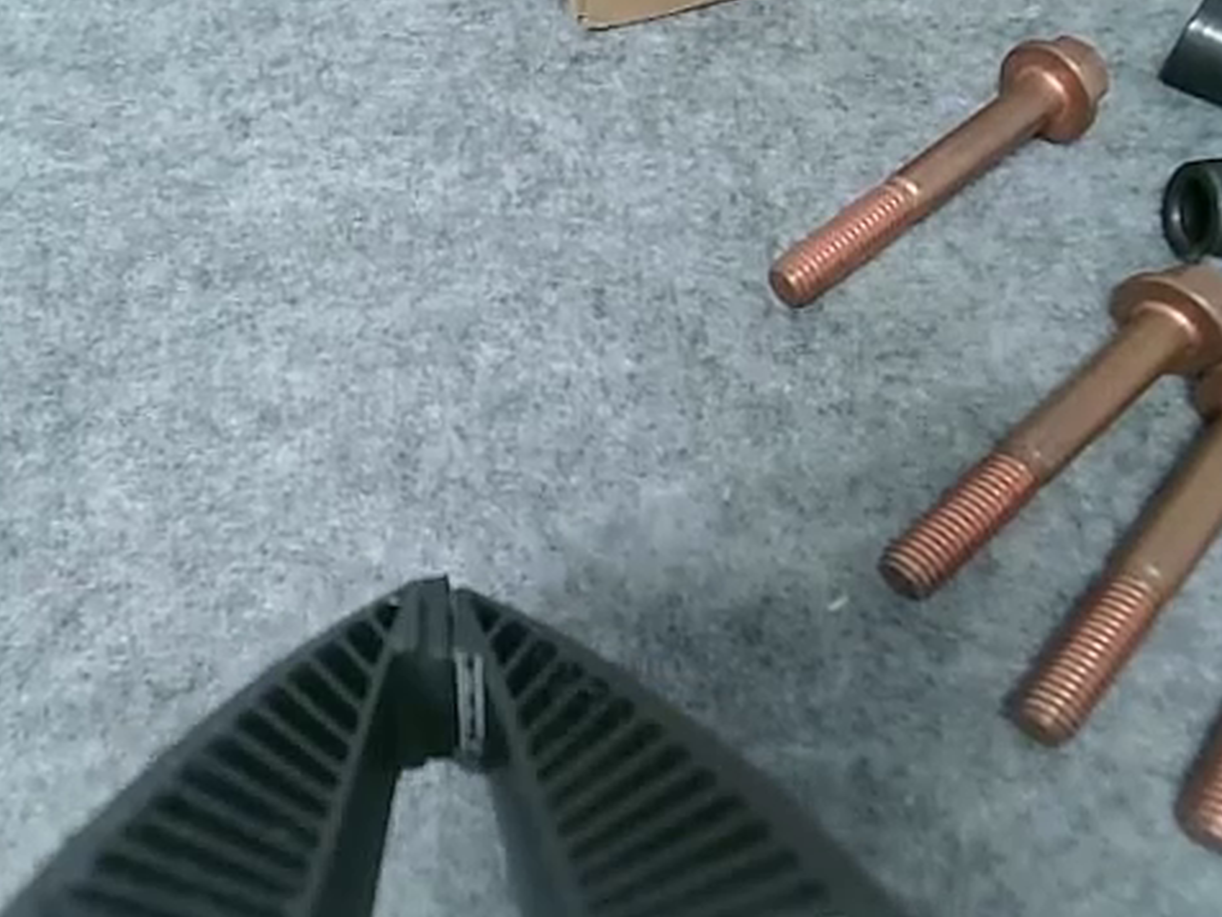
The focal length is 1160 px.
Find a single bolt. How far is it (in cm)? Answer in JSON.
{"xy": [938, 173], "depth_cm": 21.1}
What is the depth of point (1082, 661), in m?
0.17
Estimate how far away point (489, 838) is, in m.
0.17
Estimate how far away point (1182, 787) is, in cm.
16.7
